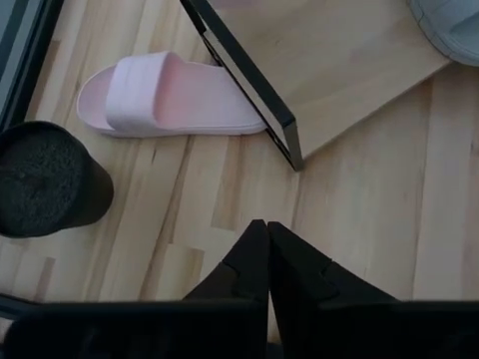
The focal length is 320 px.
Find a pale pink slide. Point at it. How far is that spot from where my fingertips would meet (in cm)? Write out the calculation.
Where the fingertips would meet: pixel (267, 239), depth: about 11.0 cm
Pale pink slide: pixel (159, 95), depth: about 37.5 cm
Forward = object depth - fingertip depth = 37.5 - 11.0 = 26.5 cm
Right of the fingertips: about -10.1 cm
Down from the fingertips: about -12.1 cm
Straight-line distance = sqrt(forward^2 + right^2 + down^2) = sqrt(26.5^2 + (-10.1)^2 + (-12.1)^2) = 30.8 cm
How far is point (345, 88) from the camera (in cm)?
35.4
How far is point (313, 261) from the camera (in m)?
0.074
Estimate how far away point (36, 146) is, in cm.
34.2
